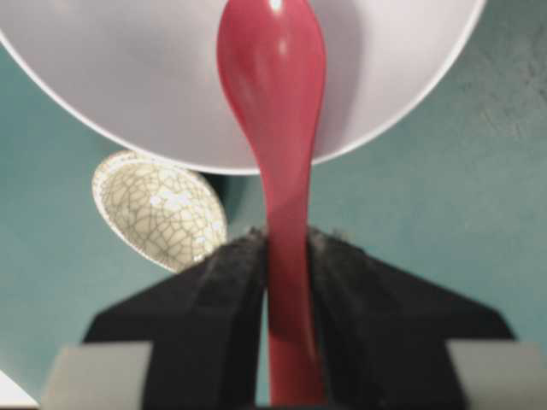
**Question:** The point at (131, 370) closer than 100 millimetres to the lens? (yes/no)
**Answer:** yes

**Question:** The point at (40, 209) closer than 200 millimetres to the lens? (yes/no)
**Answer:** no

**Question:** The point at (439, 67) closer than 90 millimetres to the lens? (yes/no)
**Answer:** no

